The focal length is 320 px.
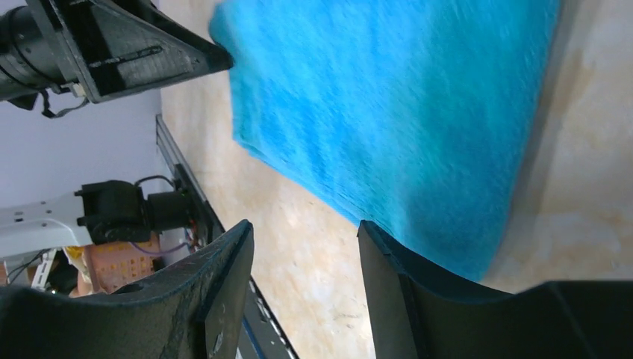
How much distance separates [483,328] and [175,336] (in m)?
0.055

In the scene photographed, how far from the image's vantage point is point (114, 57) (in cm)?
22.5

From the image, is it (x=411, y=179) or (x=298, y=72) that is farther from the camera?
(x=298, y=72)

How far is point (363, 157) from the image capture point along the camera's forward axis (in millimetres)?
176

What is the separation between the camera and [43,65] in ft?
0.774

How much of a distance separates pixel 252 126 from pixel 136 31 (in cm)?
10.4

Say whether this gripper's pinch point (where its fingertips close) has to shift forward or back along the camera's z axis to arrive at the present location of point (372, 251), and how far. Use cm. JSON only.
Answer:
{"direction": "back", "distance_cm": 3.1}

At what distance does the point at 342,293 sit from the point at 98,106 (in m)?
0.681

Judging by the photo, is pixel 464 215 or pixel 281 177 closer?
pixel 464 215

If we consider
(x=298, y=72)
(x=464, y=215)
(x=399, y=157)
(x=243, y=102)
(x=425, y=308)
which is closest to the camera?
(x=425, y=308)

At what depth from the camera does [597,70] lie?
0.330 feet

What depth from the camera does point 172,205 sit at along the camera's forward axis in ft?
1.656

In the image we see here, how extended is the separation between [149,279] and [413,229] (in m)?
0.116

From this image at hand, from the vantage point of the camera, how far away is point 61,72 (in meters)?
0.241

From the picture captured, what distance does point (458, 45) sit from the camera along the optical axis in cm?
12.4

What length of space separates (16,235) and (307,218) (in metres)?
0.387

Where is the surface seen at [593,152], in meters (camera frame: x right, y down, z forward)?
(0.090, -0.009, 0.104)

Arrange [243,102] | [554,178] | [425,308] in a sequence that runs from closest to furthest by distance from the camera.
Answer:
1. [425,308]
2. [554,178]
3. [243,102]

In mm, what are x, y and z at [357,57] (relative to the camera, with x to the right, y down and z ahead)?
(21, -64, 168)

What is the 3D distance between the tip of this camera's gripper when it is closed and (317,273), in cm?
11.5

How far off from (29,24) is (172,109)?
0.384 m

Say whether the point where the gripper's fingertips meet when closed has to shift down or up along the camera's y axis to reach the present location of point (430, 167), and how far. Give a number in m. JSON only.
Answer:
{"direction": "up", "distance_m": 0.027}

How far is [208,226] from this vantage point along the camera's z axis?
0.465 metres

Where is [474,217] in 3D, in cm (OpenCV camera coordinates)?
(6.5, 1.5, 13.2)

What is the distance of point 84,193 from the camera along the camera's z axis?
1.458ft

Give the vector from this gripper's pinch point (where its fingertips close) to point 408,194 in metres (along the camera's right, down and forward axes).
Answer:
(0.048, -0.014, 0.006)
